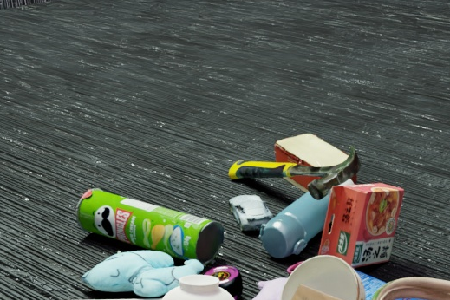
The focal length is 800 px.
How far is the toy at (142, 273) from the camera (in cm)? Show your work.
Edges: (82, 280), (203, 266)
Physical size across the view ≈ 17.0 cm
Apparent size = √((203 − 82)² + (280 − 266)²) = 122 px
Depth = focal length × physical size / apparent size = 800 × 17.0 / 122 = 111.5 cm
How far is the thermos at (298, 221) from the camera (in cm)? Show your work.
Edges: (263, 246), (329, 196)
Physical size across the view ≈ 13.1 cm
Apparent size = √((329 − 263)² + (246 − 196)²) = 83 px
Depth = focal length × physical size / apparent size = 800 × 13.1 / 83 = 126.3 cm
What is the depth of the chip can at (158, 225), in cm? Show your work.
Edges: (77, 206), (221, 245)
Physical size across the view ≈ 22.8 cm
Apparent size = √((221 − 77)² + (245 − 206)²) = 149 px
Depth = focal length × physical size / apparent size = 800 × 22.8 / 149 = 122.4 cm
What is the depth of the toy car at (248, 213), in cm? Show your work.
Edges: (239, 195), (257, 231)
Physical size across the view ≈ 6.7 cm
Apparent size = √((257 − 239)² + (231 − 195)²) = 40 px
Depth = focal length × physical size / apparent size = 800 × 6.7 / 40 = 134.0 cm
